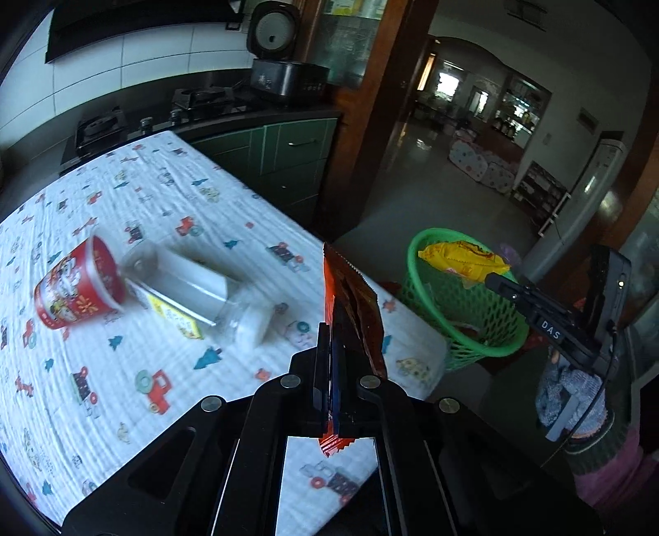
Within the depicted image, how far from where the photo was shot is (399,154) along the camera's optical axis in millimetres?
2952

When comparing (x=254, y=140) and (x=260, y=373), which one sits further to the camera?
(x=254, y=140)

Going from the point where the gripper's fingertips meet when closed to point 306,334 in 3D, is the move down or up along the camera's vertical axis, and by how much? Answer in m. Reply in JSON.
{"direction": "down", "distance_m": 0.033}

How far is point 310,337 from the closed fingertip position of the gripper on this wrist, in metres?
0.120

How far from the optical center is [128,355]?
0.175 metres

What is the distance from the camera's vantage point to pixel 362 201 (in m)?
1.494

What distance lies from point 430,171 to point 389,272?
2.051 m

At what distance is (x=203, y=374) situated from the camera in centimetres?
19.0

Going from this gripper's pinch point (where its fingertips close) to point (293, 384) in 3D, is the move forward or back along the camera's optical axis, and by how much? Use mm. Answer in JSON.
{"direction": "back", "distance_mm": 55}

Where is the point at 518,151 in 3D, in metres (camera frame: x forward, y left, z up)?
(3.249, -3.291, 2.022)

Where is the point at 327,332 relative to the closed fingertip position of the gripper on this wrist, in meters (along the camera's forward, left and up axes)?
(-0.019, 0.002, 0.005)

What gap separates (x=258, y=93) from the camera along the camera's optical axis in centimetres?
85.6

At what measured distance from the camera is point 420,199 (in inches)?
87.17

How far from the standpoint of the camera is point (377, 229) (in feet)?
5.629

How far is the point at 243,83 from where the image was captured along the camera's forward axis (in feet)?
3.231

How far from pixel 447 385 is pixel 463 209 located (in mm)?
1947

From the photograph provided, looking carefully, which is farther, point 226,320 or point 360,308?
point 226,320

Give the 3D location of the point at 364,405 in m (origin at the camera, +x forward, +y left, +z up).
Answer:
(0.072, -0.010, -0.044)

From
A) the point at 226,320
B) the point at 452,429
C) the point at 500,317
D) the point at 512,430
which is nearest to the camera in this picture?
the point at 452,429

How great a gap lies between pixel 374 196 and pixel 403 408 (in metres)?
2.081

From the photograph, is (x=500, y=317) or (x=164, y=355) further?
(x=500, y=317)

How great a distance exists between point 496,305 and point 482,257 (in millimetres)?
313

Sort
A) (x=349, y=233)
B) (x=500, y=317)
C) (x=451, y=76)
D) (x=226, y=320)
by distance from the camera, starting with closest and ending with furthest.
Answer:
(x=226, y=320) < (x=500, y=317) < (x=349, y=233) < (x=451, y=76)

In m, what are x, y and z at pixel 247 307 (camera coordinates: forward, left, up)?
(0.203, 0.071, -0.034)

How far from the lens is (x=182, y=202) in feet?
1.091

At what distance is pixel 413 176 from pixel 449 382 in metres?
2.195

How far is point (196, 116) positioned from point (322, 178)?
752 mm
